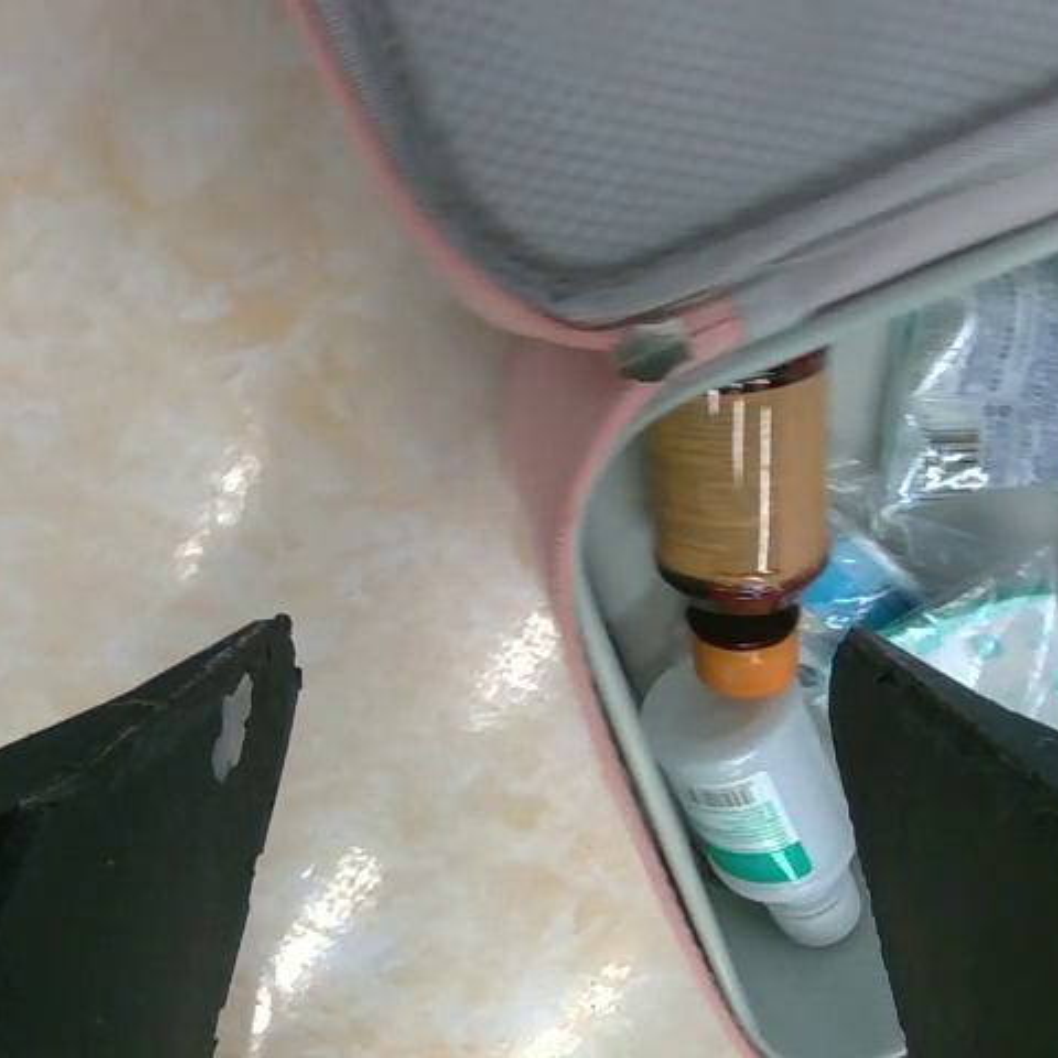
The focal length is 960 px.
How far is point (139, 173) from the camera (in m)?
0.210
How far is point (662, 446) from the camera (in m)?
0.219
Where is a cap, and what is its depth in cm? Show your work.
Location: (741, 644)
Edge pixels: (693, 653), (799, 653)
Size in the image = 799 - 693 = 106 px
Actual size: about 2.7 cm
Depth = focal length * actual size / size in the image = 960 * 2.7 / 106 = 24.5 cm
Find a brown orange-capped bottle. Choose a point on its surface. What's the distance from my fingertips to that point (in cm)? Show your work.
Where the fingertips would meet: at (553, 653), depth: about 14.9 cm
Brown orange-capped bottle: at (735, 446), depth: about 20.9 cm
Ahead = object depth - fingertip depth = 20.9 - 14.9 = 6.0 cm
Right of the fingertips: about 4.0 cm
Down from the fingertips: about -3.7 cm
Distance = sqrt(ahead^2 + right^2 + down^2) = sqrt(6.0^2 + 4.0^2 + (-3.7)^2) = 8.1 cm
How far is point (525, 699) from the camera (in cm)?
29.0
